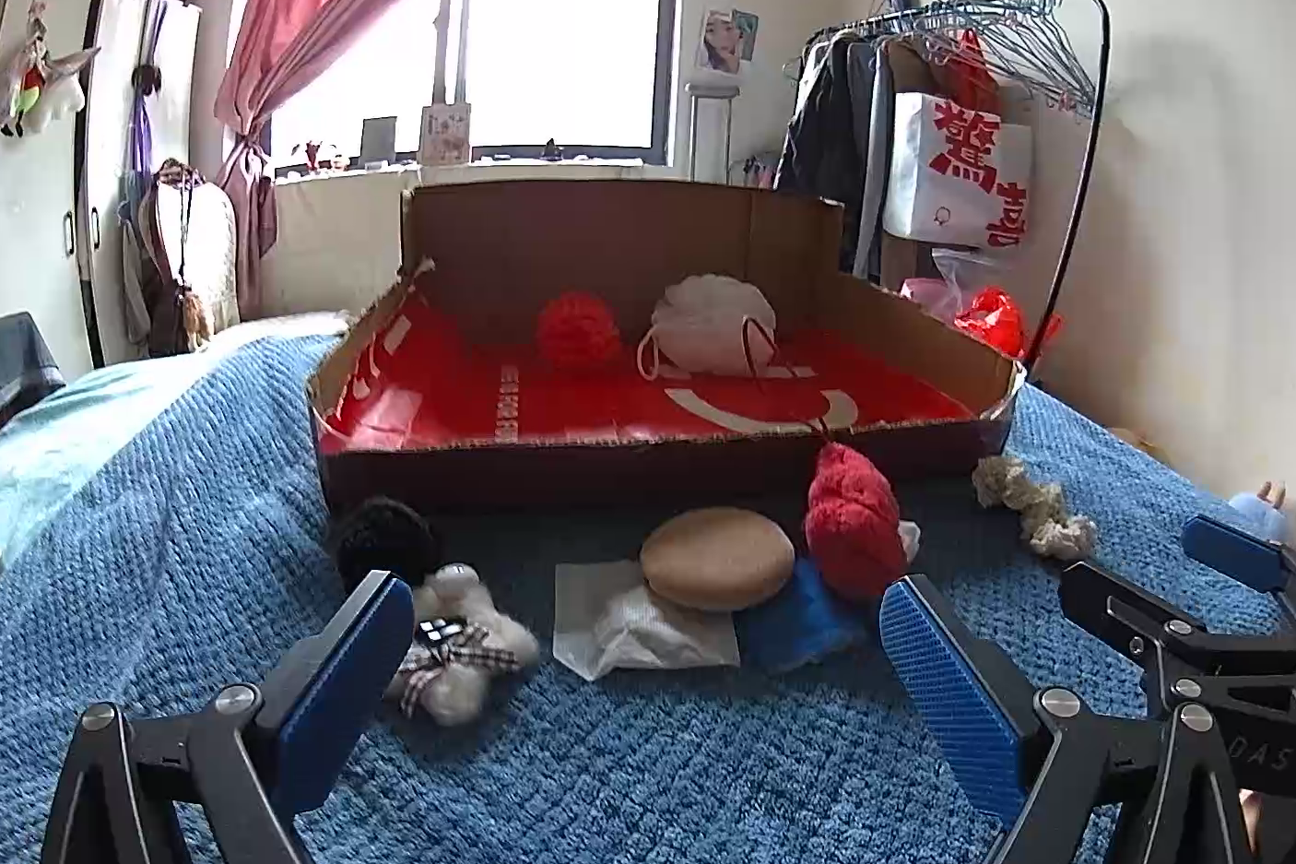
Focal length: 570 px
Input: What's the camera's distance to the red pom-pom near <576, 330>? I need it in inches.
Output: Around 15.1 inches.
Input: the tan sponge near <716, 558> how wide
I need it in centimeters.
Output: 5.5 centimeters or so.
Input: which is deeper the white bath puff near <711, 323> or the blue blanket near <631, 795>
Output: The white bath puff, by depth.
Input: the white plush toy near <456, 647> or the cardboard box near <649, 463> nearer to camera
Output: The closer one is the white plush toy.
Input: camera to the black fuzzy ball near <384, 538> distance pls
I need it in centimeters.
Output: Around 18.0 centimeters.
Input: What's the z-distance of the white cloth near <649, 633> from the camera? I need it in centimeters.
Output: Approximately 17.5 centimeters.
